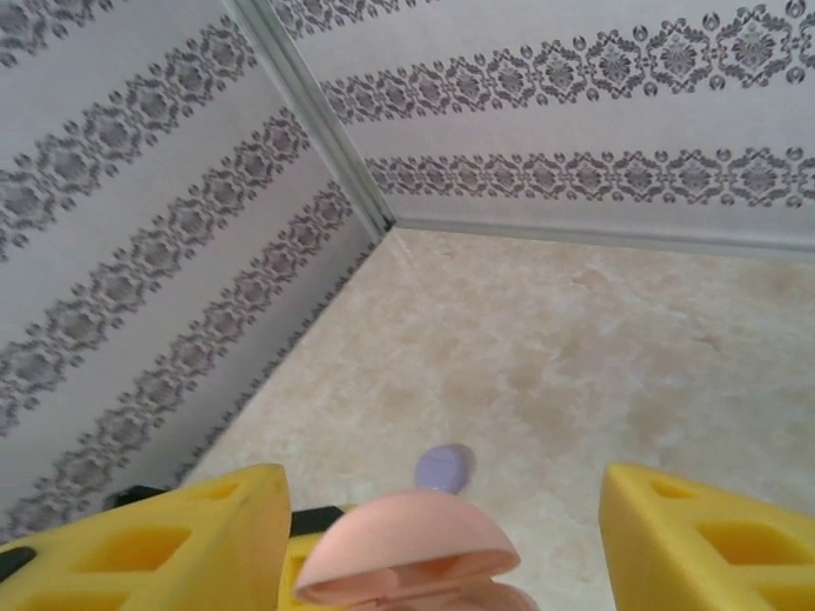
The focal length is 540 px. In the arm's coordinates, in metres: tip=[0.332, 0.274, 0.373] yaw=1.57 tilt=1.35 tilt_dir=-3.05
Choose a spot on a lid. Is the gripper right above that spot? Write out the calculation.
Lid: at (407, 549)
Where the gripper would land: (485, 538)
Error right in the image: about -0.015 m
Error up in the image: about -0.001 m
Image right, in the arm's axes = (cos(yaw), sin(yaw)) = (cos(1.57), sin(1.57)) = (0.001, 1.000)
Image up, in the arm's axes = (-sin(yaw), cos(yaw)) = (-1.000, 0.001)
Move = error right * image right + error up * image up = -0.015 * (0.001, 1.000) + (-0.001) * (-1.000, 0.001) = (0.001, -0.015) m
Target = tip + move = (0.332, 0.274) + (0.001, -0.015) = (0.333, 0.259) m
Length of the move = sqrt(0.001^2 + (-0.015)^2) = 0.015 m
Lined up (within 0.02 m)? 0.015 < 0.02, so yes
